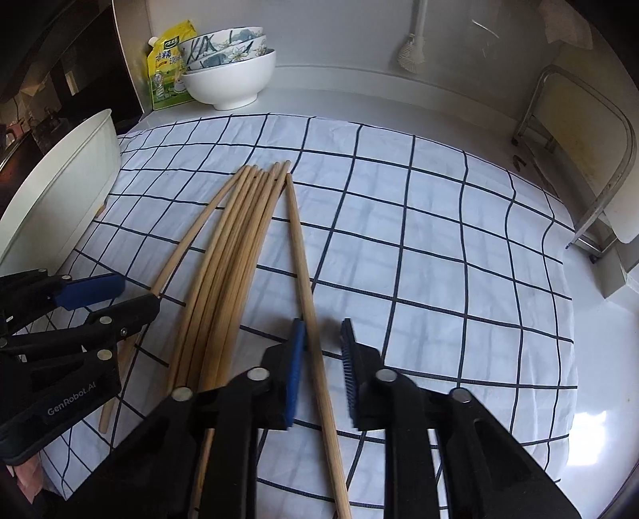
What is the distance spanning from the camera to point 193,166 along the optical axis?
0.20 metres

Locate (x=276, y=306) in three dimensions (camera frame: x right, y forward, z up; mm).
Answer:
(-25, 136, -19)

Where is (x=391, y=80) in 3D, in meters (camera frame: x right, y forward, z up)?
(0.104, 0.269, 0.283)

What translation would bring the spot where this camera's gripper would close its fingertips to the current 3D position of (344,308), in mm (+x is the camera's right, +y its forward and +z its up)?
(12, 6, 17)

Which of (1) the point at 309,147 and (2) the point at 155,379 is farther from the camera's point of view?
(1) the point at 309,147

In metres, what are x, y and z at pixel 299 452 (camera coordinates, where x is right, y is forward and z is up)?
(-0.011, 0.098, -0.089)

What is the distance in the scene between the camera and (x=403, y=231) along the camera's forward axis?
0.16 meters

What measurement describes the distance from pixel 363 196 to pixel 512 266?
131 millimetres

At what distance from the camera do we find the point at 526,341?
118mm

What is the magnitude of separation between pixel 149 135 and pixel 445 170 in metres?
0.36

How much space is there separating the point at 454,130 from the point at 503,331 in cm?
27.3

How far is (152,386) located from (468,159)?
284 mm

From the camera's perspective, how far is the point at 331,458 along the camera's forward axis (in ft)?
0.31

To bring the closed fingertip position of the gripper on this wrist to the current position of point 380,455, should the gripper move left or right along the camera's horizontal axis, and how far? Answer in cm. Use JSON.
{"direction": "right", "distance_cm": 2.9}

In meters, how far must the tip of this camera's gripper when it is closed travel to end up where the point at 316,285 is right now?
0.03

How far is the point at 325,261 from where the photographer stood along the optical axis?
5.92 inches

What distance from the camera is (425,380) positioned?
0.11m

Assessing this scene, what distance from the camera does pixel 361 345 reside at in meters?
0.10

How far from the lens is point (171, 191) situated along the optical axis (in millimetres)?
187

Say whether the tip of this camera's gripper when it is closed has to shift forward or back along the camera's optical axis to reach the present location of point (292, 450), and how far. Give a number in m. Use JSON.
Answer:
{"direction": "back", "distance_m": 0.031}

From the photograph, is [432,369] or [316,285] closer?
[432,369]

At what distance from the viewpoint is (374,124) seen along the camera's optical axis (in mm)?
249

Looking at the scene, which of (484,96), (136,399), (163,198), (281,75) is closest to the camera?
(136,399)

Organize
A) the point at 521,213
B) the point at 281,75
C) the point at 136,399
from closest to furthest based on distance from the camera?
the point at 136,399
the point at 521,213
the point at 281,75

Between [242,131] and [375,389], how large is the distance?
0.815 ft

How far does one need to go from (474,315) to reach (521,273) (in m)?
0.07

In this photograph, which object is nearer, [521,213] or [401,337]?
[401,337]
